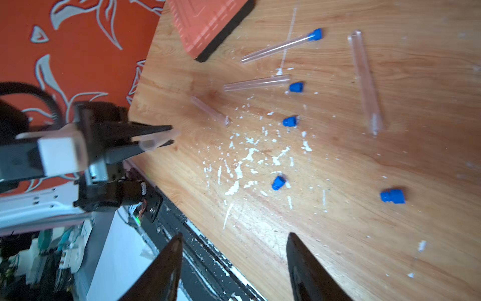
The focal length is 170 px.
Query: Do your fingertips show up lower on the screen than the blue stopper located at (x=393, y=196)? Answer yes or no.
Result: Yes
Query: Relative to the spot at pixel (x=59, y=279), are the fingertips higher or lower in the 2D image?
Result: Higher
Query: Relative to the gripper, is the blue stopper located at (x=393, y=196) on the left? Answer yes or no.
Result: No
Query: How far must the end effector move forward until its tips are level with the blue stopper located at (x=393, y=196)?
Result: 9.4 centimetres
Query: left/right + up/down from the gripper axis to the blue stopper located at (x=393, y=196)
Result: Right: 18.8 centimetres, down: 5.1 centimetres
